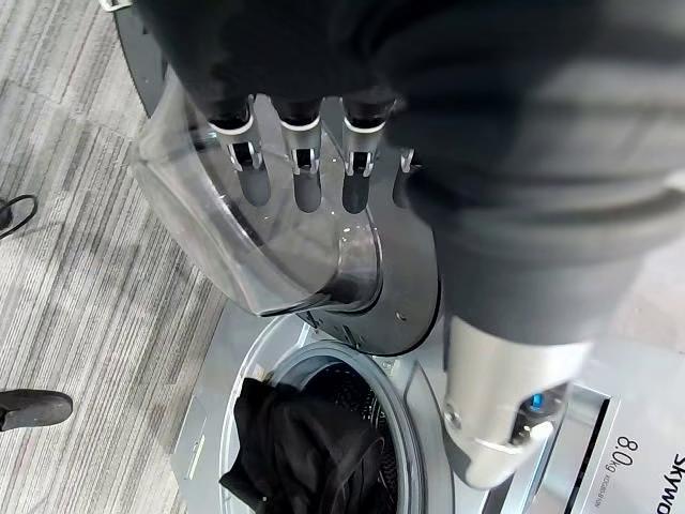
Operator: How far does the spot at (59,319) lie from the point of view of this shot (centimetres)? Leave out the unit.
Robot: 57.6
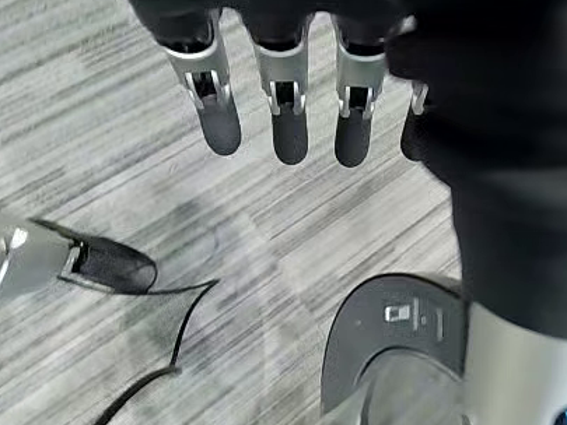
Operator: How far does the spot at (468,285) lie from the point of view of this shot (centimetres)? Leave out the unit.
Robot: 7.5
